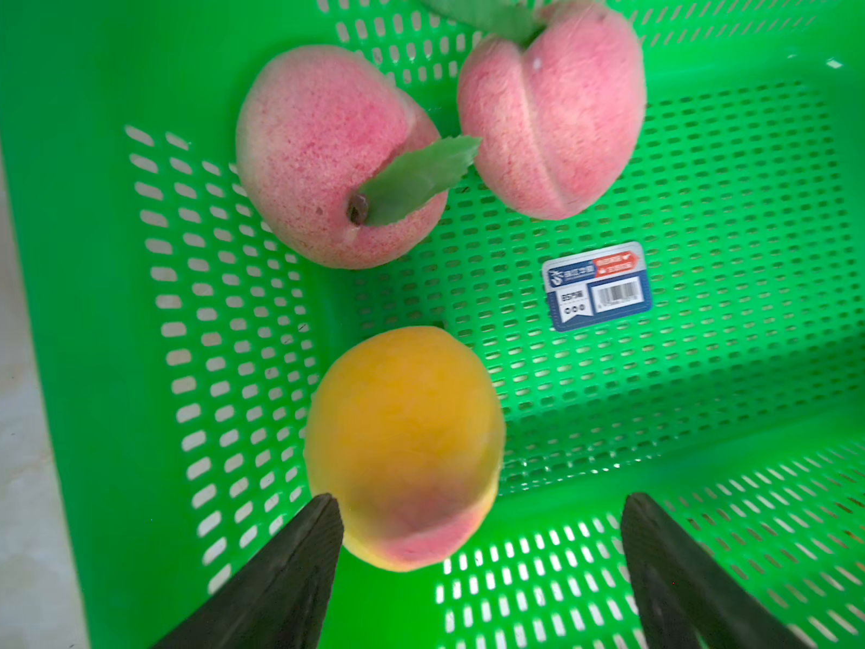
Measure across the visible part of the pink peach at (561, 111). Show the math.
True size ~ 5.4 cm
Edge pixels: (528, 48), (604, 192)
Size in the image = sqrt((604 - 528)**2 + (192 - 48)**2) = 163 px
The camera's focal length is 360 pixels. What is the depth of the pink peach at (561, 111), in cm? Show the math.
Distance from the camera = focal length * true size / size in the image = 360 * 5.4 / 163 = 11.9 cm
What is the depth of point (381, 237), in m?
0.126
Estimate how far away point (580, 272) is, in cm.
18.3
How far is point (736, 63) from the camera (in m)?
0.190
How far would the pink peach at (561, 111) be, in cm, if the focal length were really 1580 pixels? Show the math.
Distance from the camera = focal length * true size / size in the image = 1580 * 5.4 / 163 = 52.3 cm
